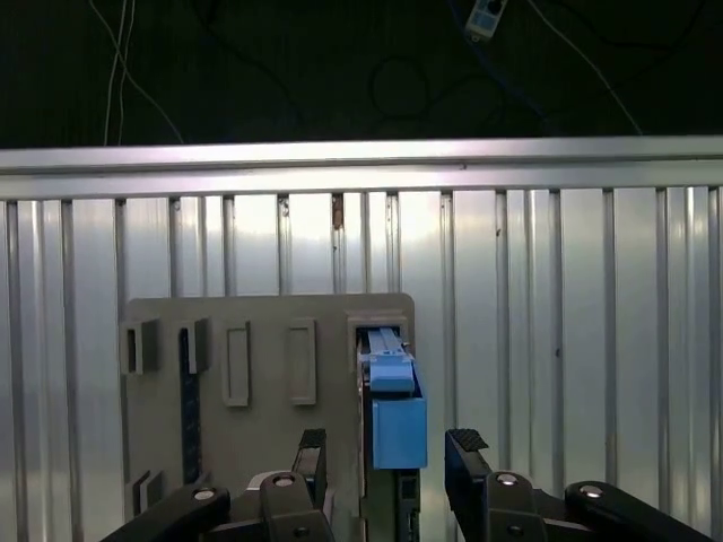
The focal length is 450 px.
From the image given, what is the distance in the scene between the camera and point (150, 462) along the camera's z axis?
0.322 m

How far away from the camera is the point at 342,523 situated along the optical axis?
320 millimetres

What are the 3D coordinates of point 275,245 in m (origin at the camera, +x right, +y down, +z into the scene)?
(-0.061, -0.022, 0.327)

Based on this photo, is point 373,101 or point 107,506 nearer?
point 107,506

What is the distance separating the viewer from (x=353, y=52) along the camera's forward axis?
1133 millimetres

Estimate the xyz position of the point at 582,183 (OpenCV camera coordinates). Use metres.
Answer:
(0.163, -0.068, 0.325)

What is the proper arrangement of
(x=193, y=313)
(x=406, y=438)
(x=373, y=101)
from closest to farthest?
(x=406, y=438) → (x=193, y=313) → (x=373, y=101)

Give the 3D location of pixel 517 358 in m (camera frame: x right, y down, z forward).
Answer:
(0.117, 0.061, 0.329)

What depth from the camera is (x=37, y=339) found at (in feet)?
1.075

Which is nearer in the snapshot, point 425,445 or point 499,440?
point 425,445

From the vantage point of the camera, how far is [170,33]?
113.6cm

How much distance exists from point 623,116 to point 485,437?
44.31 inches

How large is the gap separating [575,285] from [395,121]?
89.9 centimetres

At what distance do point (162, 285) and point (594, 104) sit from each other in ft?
3.897

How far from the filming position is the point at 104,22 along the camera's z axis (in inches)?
44.85

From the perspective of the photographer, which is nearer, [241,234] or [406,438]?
[406,438]

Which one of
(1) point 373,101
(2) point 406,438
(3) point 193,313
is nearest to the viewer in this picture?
(2) point 406,438

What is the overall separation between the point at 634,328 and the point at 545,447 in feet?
0.362

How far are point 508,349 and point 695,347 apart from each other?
0.138 metres

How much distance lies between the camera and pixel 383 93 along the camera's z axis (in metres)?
1.133

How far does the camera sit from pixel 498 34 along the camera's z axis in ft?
3.718

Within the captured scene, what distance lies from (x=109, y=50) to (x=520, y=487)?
1.388 metres

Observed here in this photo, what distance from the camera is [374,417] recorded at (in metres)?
0.167
